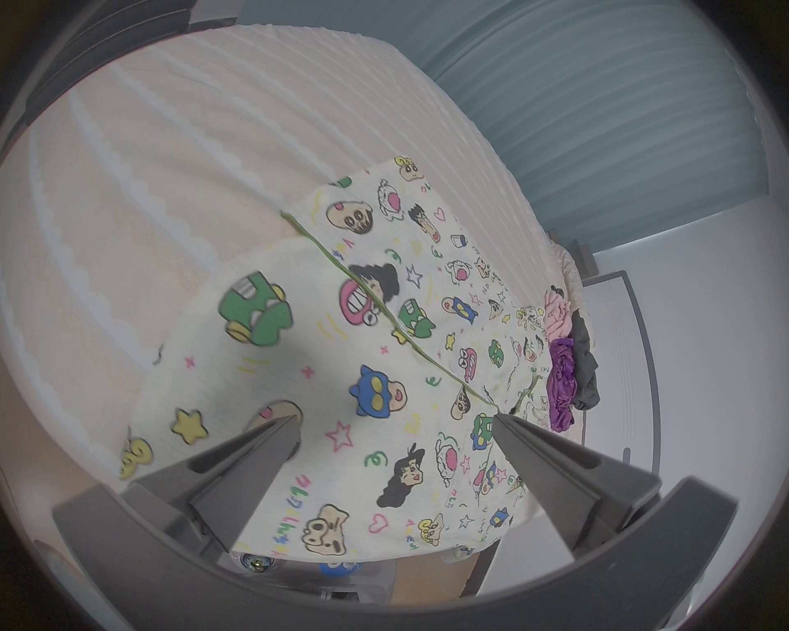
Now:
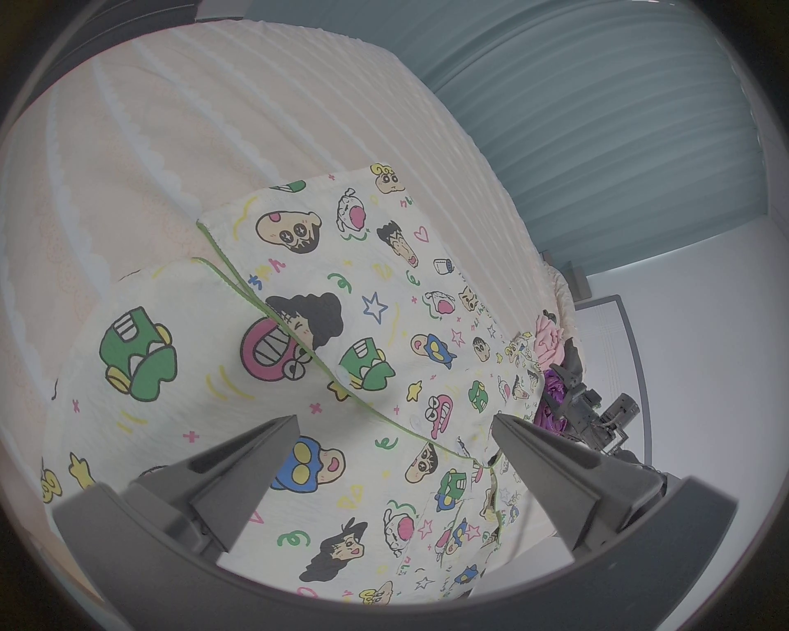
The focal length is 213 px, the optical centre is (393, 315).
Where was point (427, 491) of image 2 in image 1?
[464, 428]
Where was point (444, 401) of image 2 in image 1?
[471, 353]
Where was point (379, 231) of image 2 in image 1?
[409, 212]
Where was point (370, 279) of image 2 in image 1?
[409, 253]
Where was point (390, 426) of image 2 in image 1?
[435, 367]
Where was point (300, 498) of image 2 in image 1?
[378, 423]
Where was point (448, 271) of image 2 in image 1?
[462, 245]
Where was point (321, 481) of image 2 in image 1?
[391, 408]
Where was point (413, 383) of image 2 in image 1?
[449, 334]
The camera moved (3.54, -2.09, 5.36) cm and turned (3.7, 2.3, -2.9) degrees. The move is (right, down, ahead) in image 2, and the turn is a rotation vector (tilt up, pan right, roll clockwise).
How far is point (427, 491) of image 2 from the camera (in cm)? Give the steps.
Same point in image 1: (464, 428)
Lens distortion: too large to triangulate
Estimated depth ≈ 17.6 cm
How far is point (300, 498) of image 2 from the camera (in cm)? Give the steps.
Same point in image 1: (378, 423)
Lens distortion: too large to triangulate
Estimated depth ≈ 10.6 cm
